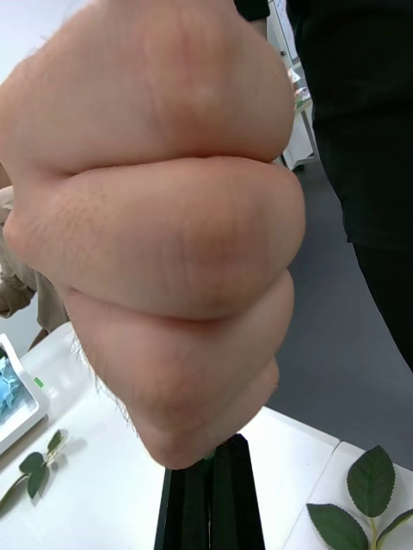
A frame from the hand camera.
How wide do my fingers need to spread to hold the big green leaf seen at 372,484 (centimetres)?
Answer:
That'd be about 4.5 cm.
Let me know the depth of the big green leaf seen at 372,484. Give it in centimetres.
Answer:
Estimated at 30.7 cm.
